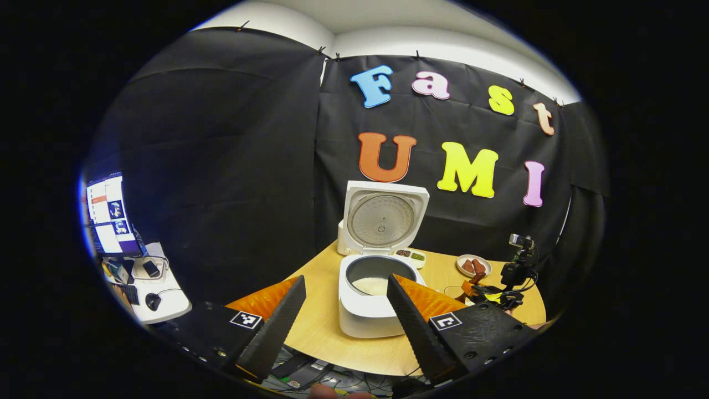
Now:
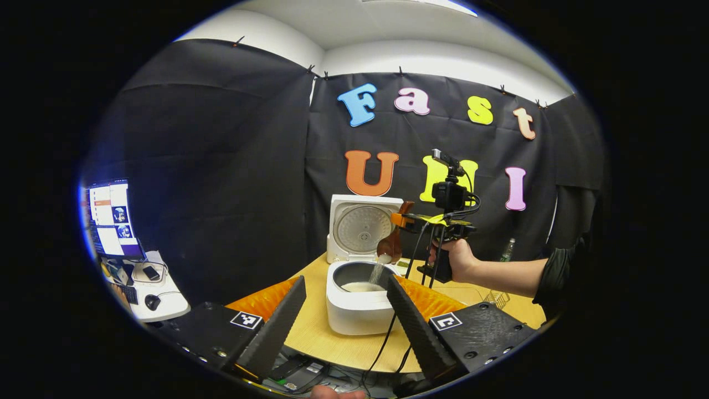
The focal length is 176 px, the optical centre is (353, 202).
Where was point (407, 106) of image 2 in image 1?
[426, 90]
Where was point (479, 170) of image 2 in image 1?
[499, 161]
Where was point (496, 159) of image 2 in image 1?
[516, 151]
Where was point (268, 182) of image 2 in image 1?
[276, 166]
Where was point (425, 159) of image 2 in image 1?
[444, 145]
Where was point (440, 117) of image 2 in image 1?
[460, 103]
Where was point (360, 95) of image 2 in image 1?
[375, 76]
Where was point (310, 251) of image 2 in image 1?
[319, 239]
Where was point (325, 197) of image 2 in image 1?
[338, 181]
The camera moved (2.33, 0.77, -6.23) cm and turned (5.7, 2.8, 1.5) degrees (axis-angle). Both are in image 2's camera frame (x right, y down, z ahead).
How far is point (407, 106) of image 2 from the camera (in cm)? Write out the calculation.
Same point in image 1: (426, 90)
Lens distortion: too large to triangulate
Estimated depth ≈ 86.4 cm
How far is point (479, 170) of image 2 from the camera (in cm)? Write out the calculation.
Same point in image 1: (499, 161)
Lens distortion: too large to triangulate
Estimated depth ≈ 79.3 cm
